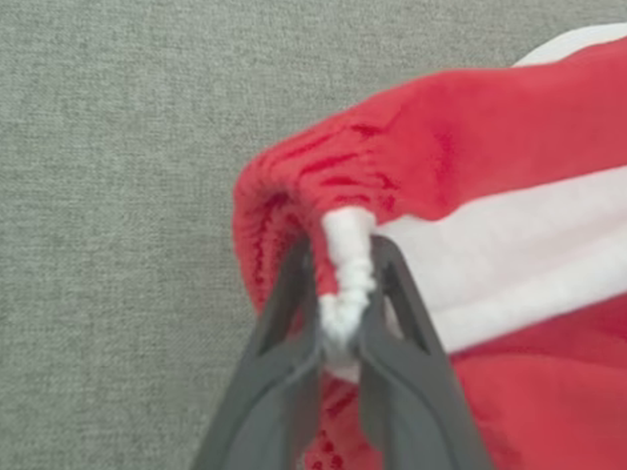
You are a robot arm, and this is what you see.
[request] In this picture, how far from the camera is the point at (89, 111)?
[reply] 6.6 inches
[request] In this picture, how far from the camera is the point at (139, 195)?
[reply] 6.3 inches
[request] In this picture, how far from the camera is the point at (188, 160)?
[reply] 6.6 inches
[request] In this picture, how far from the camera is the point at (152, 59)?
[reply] 7.0 inches
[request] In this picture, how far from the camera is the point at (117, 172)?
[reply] 6.3 inches
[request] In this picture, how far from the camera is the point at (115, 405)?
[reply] 5.6 inches
